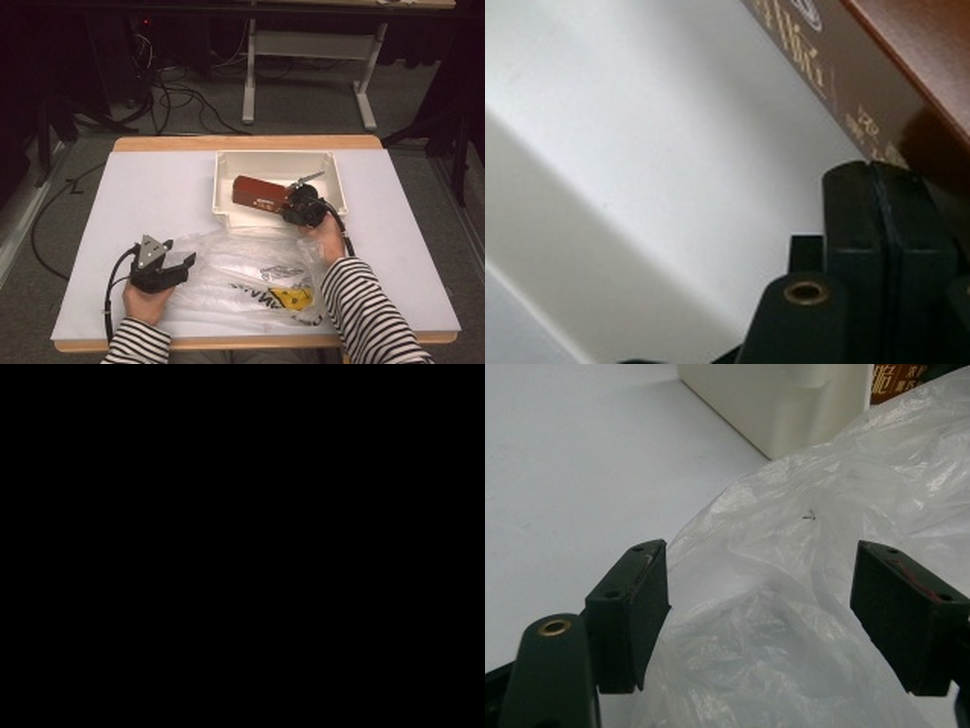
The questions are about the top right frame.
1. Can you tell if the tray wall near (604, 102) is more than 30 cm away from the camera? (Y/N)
N
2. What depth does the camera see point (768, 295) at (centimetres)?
7.0 cm
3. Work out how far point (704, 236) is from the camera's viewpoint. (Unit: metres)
0.131 m
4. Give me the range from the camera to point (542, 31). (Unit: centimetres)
15.8 cm
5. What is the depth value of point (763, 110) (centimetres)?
13.7 cm
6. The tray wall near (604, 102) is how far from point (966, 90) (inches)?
3.9 in
